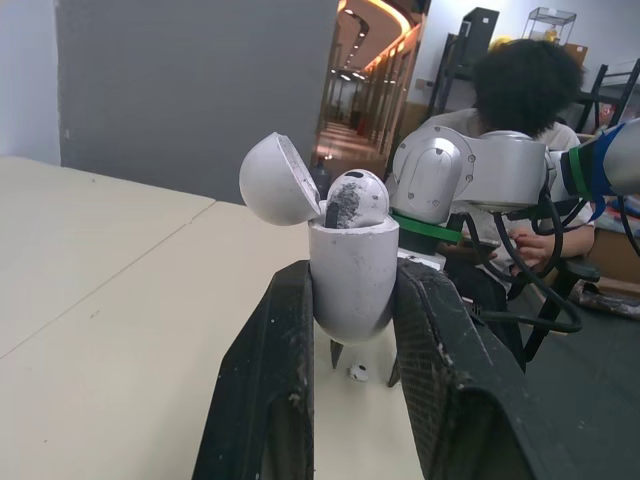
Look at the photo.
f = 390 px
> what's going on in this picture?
a black gripper holds a small white rounded case above a pale tabletop, with a white robot arm and a seated person in the background.
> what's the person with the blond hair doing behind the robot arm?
their hair is actually dark
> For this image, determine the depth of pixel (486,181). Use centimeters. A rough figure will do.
about 28 centimetres
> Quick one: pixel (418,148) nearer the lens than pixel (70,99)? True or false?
true
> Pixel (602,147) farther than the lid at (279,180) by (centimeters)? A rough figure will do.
about 22 centimetres
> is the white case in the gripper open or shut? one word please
open
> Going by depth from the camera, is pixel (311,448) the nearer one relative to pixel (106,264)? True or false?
true
